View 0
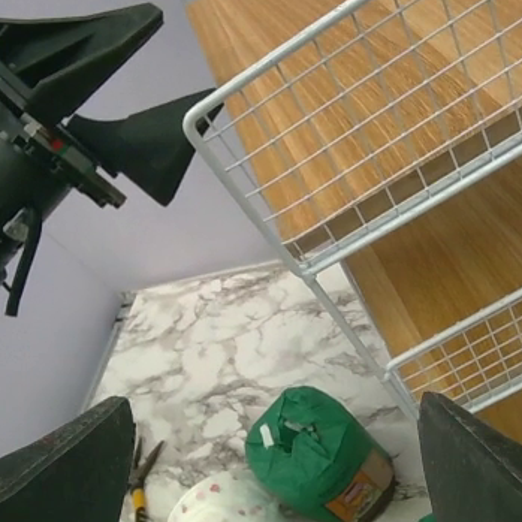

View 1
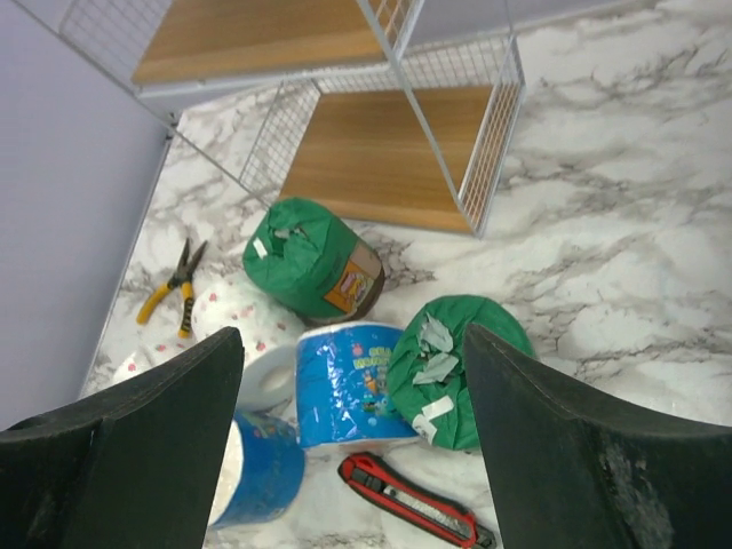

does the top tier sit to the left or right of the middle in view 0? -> right
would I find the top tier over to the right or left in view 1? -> left
